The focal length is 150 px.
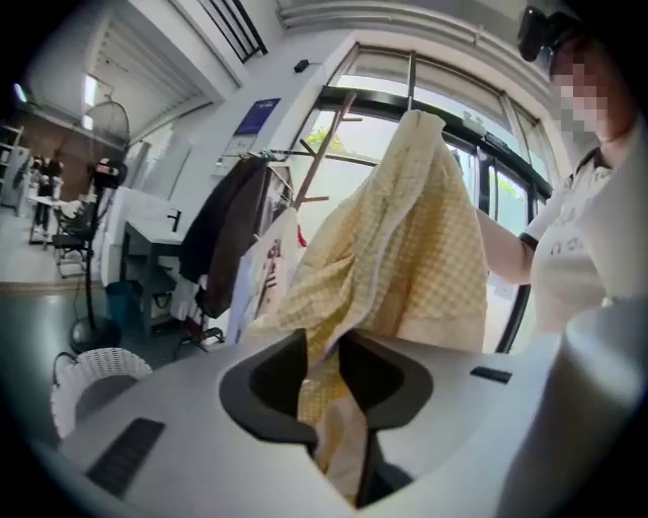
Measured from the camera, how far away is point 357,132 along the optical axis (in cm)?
123.0

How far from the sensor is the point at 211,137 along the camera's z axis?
1.097m

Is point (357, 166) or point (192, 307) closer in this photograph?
point (192, 307)

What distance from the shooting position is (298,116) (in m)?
1.083

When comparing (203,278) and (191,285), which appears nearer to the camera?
(203,278)

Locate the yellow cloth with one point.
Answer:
(405, 243)

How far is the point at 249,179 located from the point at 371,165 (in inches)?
25.24

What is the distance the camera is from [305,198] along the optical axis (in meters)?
0.498

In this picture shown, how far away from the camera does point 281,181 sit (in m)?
0.854

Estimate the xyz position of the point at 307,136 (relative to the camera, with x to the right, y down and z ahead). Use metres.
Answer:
(-0.140, -1.196, 1.275)

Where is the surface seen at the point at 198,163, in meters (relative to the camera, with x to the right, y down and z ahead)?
(-1.182, -0.908, 1.103)

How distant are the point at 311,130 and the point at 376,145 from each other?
0.668 meters

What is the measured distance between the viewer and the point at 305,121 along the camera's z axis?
46.44 inches

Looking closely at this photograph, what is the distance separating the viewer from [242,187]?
0.626 meters

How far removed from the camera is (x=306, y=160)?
50.28 inches

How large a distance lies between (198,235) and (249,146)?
86.1 centimetres

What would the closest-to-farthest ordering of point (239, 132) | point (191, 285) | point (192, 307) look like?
point (191, 285), point (192, 307), point (239, 132)

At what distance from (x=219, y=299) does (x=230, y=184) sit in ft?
1.743
